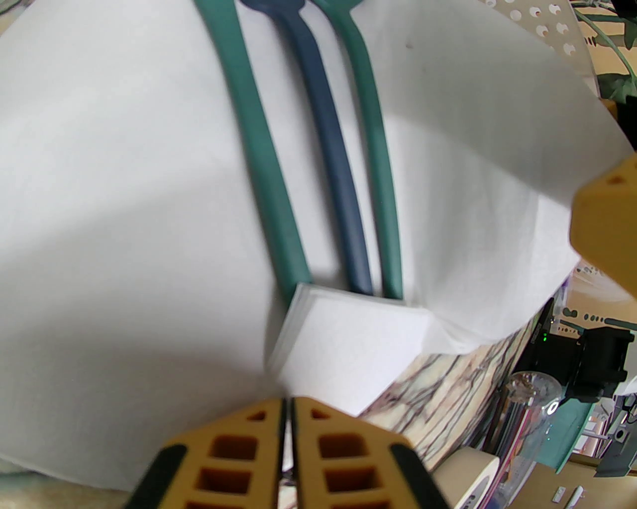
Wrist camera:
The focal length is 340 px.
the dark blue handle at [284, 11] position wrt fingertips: 1 cm to the right; 11 cm up; 4 cm forward
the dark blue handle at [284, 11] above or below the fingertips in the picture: above
